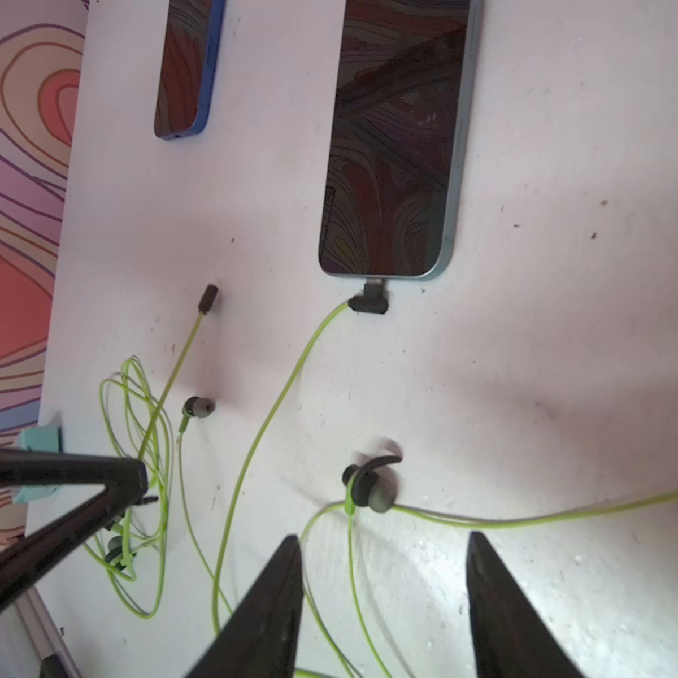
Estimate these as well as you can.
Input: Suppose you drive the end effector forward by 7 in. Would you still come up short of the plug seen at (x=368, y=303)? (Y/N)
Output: N
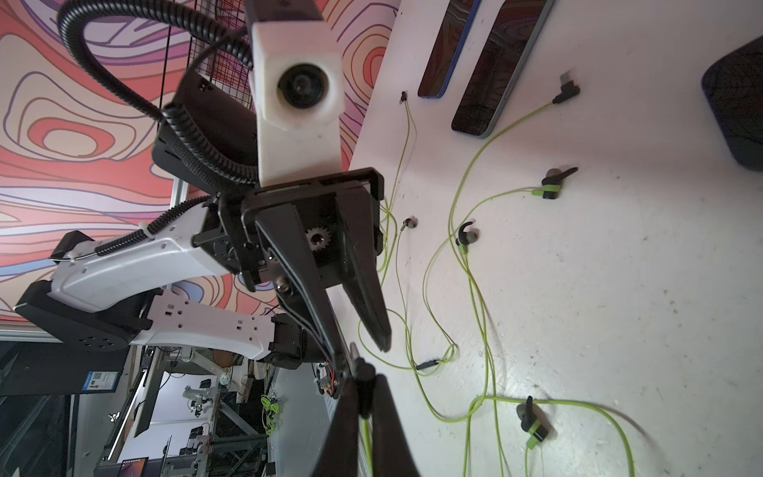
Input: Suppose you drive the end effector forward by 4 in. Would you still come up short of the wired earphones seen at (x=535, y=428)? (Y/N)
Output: N
